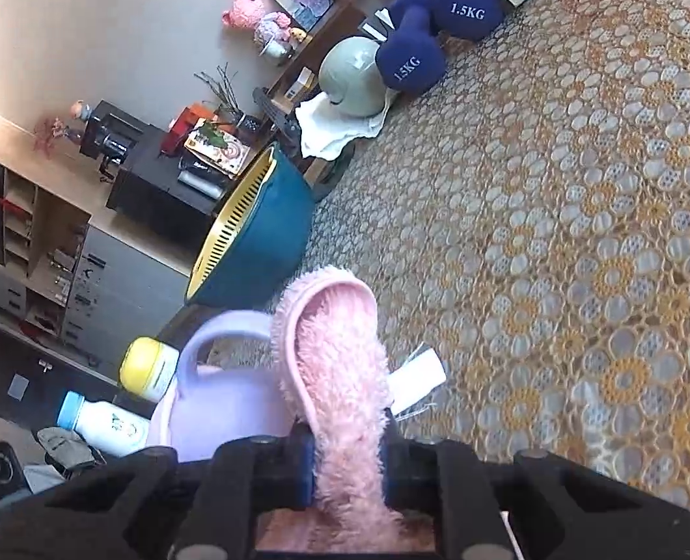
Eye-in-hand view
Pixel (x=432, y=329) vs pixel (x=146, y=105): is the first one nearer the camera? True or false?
true
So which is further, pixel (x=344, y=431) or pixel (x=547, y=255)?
Pixel (x=547, y=255) sits farther back.
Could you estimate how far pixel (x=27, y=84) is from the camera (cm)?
Maybe 241 centimeters.
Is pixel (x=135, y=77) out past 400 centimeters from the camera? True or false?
false
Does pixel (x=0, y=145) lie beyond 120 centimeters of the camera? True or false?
true
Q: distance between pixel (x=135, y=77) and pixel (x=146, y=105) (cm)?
I get 19 centimeters.
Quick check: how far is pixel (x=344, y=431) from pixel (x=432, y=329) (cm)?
It comes to 16 centimeters.
